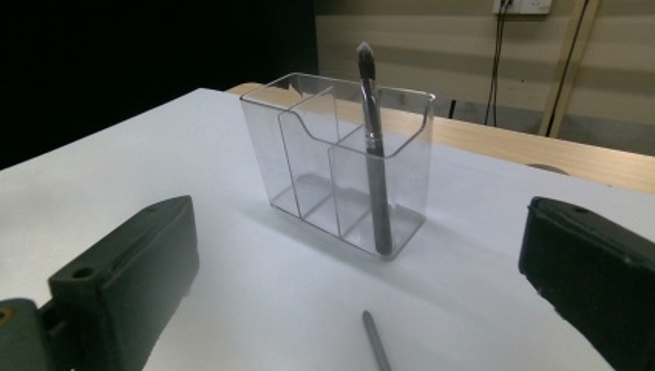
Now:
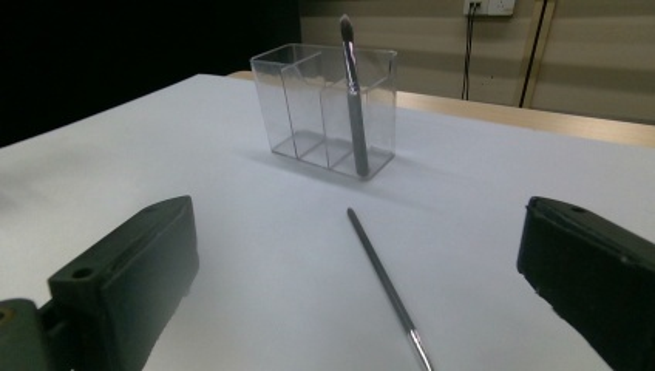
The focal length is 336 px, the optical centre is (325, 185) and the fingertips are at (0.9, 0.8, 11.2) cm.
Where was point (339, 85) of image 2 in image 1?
[354, 141]
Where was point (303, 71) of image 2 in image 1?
[309, 113]
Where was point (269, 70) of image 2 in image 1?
[264, 114]
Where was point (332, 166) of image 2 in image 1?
[345, 233]
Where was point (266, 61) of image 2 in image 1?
[260, 100]
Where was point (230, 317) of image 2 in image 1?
out of view
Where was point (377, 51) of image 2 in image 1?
[408, 91]
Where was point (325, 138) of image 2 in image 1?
[334, 188]
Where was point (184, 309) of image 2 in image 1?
out of view
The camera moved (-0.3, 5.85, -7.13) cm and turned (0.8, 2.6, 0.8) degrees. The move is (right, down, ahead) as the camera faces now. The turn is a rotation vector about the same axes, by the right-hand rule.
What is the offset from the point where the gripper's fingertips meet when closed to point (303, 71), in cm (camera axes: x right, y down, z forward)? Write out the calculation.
Same point in image 1: (309, 113)
Lens distortion: small
With the camera's turn undone = (309, 113) rotated by (-0.8, -2.6, -0.8) degrees = (293, 118)
Parallax in y = 118 - 71 = 47 px
Pixels from centre = 118 - 185 = -67 px
Depth = (focal length · move down - pixels from centre · move ahead) / parallax = (336 · 5.85 - (-67) · (-7.13)) / 47 = (1965.6 - 477.71) / 47 = 1487.89 / 47 = 31.7 cm
Right of the camera = (x - centre x) · depth / focal length = (303 - 325) · 31.7 / 336 = -2.1 cm
Down from the camera = (y - centre y) · depth / focal length = (71 - 185) · 31.7 / 336 = -10.8 cm
From the fingertips = (right, down, depth) - fingertips = (-2.1, -10.8, 31.7) - (0.9, 0.8, 11.2) = (-3.0, -11.6, 20.5) cm
Between the fingers? no
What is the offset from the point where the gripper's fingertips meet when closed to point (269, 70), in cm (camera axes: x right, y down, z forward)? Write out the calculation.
Same point in image 1: (264, 114)
Lens distortion: small
With the camera's turn undone = (264, 114) rotated by (-0.8, -2.6, -0.8) degrees = (247, 119)
Parallax in y = 119 - 70 = 49 px
Pixels from centre = 119 - 185 = -66 px
Depth = (focal length · move down - pixels from centre · move ahead) / parallax = (336 · 5.85 - (-66) · (-7.13)) / 49 = (1965.6 - 470.58) / 49 = 1495.02 / 49 = 30.5 cm
Right of the camera = (x - centre x) · depth / focal length = (269 - 325) · 30.5 / 336 = -5.1 cm
Down from the camera = (y - centre y) · depth / focal length = (70 - 185) · 30.5 / 336 = -10.4 cm
From the fingertips = (right, down, depth) - fingertips = (-5.1, -10.4, 30.5) - (0.9, 0.8, 11.2) = (-6.0, -11.2, 19.3) cm
Between the fingers? no
